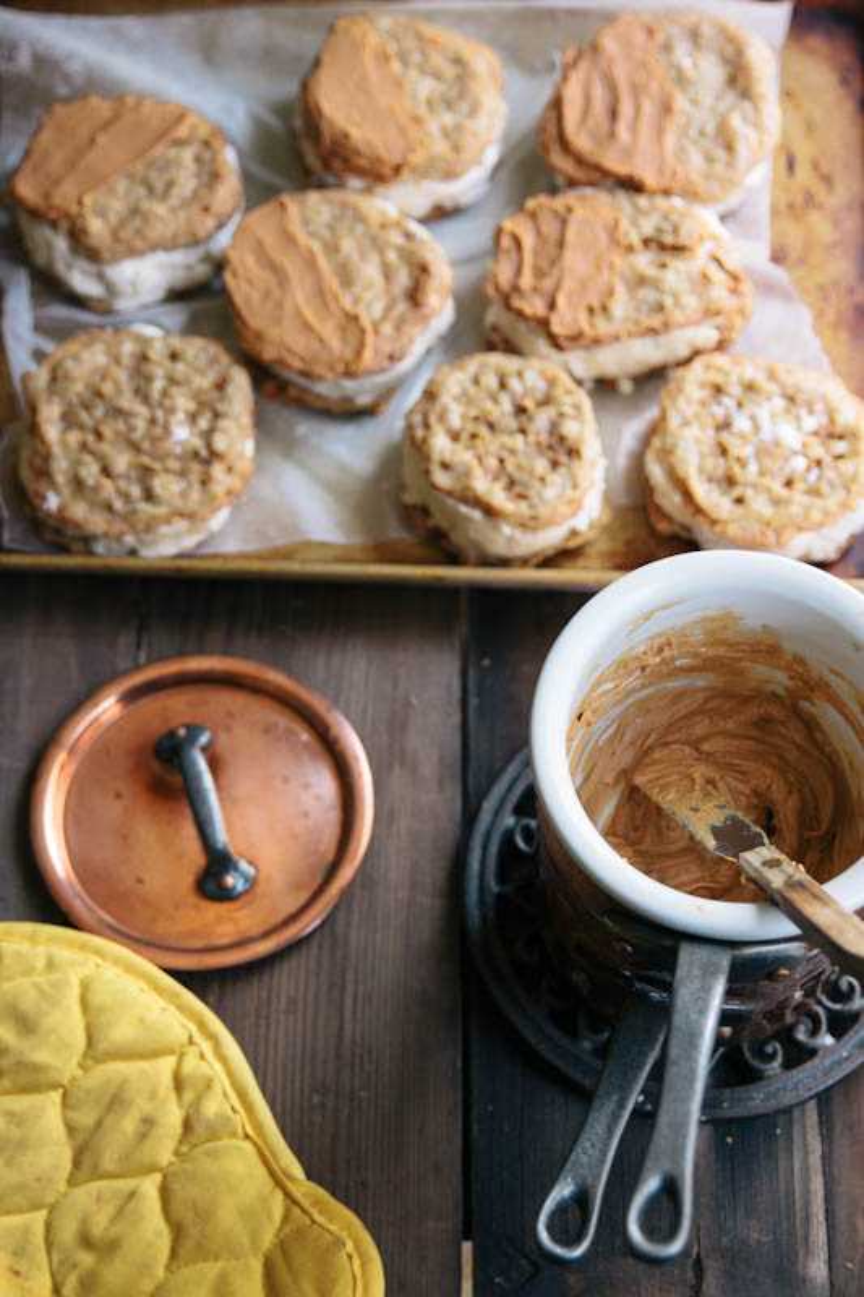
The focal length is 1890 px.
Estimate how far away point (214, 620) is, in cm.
69.5
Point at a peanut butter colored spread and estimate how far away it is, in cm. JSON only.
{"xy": [723, 748], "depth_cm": 59.8}
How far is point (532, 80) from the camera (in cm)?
77.4
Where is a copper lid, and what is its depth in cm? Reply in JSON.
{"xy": [158, 835], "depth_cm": 66.0}
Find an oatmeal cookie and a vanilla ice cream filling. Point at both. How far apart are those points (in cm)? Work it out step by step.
Oatmeal cookie: pixel (613, 284), depth ≈ 71.4 cm
Vanilla ice cream filling: pixel (607, 352), depth ≈ 71.2 cm
Offset across the image ≈ 2.6 cm
Depth offset = 71.4 - 71.2 = 0.2 cm
Distance = sqrt(offset across the image^2 + depth offset^2) = sqrt(2.6^2 + 0.2^2) = 2.6 cm
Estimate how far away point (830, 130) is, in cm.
77.7
